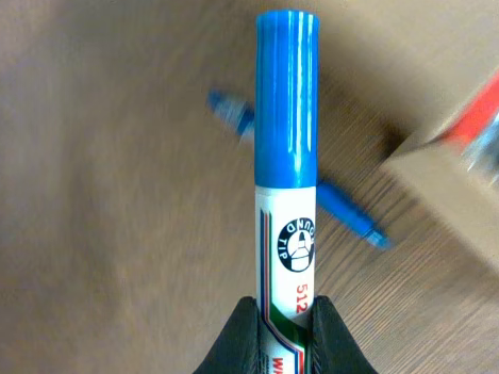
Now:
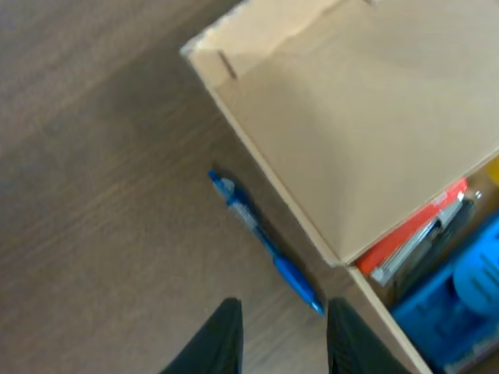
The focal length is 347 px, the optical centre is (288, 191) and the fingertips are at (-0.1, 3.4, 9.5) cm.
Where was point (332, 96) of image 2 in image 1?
out of view
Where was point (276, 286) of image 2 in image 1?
[320, 223]
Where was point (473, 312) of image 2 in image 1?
out of view
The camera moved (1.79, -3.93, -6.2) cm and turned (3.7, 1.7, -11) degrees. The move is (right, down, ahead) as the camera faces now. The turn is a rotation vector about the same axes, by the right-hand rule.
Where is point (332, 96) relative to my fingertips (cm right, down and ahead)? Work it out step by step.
Match in image 1: out of view, so can't triangulate
Depth by eye ≈ 20.2 cm
Right of the camera = (x - centre x) × depth / focal length = (332 - 288) × 20.2 / 347 = 2.6 cm
Down from the camera = (y - centre y) × depth / focal length = (96 - 191) × 20.2 / 347 = -5.5 cm
Offset = (right, down, depth) - fingertips = (2.6, -5.5, 20.2) - (-0.1, 3.4, 9.5) = (2.7, -8.9, 10.7) cm
Between the fingers? no
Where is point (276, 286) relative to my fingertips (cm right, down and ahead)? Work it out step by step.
Match in image 1: (320, 223)
Lens distortion: small
With the camera's turn undone = (320, 223) rotated by (-3.7, -1.7, 11) degrees = (301, 250)
Shift in y = 250 - 286 = -36 px
Pixels from centre = 250 - 191 = 59 px
Depth = (focal length × move down - pixels from centre × move ahead) / shift = (347 × (-3.93) - 59 × (-6.2)) / (-36) = (-1363.71 - (-365.8)) / (-36) = -997.91 / (-36) = 27.7 cm
Right of the camera = (x - centre x) × depth / focal length = (276 - 288) × 27.7 / 347 = -1.0 cm
Down from the camera = (y - centre y) × depth / focal length = (286 - 191) × 27.7 / 347 = 7.6 cm
Offset = (right, down, depth) - fingertips = (-1.0, 7.6, 27.7) - (-0.1, 3.4, 9.5) = (-0.9, 4.2, 18.2) cm
Between the fingers? no
